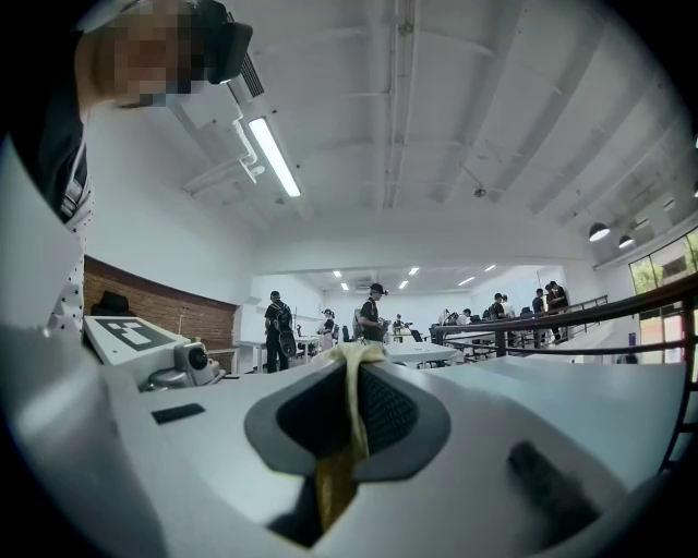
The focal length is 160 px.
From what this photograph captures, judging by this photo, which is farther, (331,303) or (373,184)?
(331,303)

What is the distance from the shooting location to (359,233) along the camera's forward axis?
10.484 feet

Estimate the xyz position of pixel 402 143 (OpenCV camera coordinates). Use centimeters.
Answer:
(67.9, -188.0, 184.8)

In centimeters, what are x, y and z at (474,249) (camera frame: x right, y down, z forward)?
(253.5, -62.4, 296.7)

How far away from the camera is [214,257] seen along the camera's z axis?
2256 mm

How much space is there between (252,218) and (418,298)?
5370 millimetres

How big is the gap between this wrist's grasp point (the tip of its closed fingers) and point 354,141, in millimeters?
2728

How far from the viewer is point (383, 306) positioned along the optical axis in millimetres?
5508

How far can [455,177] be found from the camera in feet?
8.06

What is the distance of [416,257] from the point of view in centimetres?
300.9

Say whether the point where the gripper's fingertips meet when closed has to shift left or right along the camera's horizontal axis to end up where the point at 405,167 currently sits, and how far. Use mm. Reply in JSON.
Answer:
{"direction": "right", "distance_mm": 885}

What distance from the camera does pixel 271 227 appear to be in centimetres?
338.9

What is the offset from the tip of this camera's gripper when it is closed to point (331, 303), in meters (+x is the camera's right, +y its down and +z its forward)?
(-0.773, 0.794, 5.425)

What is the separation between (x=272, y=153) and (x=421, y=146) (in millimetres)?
2154

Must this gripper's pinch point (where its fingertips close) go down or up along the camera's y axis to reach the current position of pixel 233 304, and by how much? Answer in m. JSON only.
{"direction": "down", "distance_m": 0.436}

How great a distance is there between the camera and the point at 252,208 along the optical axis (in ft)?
9.00

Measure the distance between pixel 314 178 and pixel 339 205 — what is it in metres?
0.84

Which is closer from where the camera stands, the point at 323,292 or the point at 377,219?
the point at 377,219

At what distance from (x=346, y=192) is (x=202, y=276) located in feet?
9.43

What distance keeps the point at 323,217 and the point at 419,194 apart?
2066 mm

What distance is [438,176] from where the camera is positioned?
2578mm

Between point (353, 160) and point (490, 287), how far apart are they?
610.5 cm

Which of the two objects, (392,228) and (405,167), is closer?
(405,167)

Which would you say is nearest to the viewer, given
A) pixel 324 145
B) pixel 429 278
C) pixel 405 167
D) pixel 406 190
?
pixel 324 145

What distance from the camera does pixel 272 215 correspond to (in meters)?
3.16

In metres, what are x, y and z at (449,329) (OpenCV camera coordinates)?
(1.412, 0.751, 2.167)

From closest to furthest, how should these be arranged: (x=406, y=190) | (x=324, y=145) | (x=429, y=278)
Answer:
(x=324, y=145) < (x=406, y=190) < (x=429, y=278)
